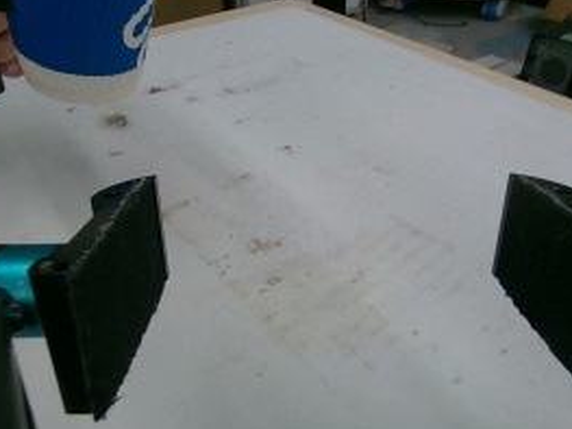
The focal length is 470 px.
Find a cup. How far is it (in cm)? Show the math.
Pixel: (81, 16)
Opposite edges: (14, 37), (146, 37)
Size in pixels = 146 − 14 = 132 px
Physical size ≈ 5.8 cm
Distance from the camera = focal length × physical size ÷ size in pixels = 470 × 5.8 ÷ 132 = 20.7 cm
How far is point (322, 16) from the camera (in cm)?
64.2
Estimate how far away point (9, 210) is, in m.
0.323
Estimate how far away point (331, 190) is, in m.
0.340
